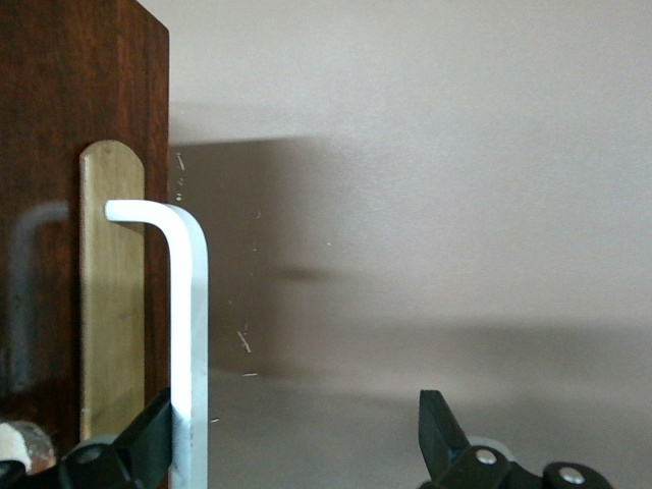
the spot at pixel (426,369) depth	259 millimetres
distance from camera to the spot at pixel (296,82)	272 millimetres
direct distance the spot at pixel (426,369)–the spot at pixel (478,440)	55 millimetres
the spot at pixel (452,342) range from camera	255 millimetres
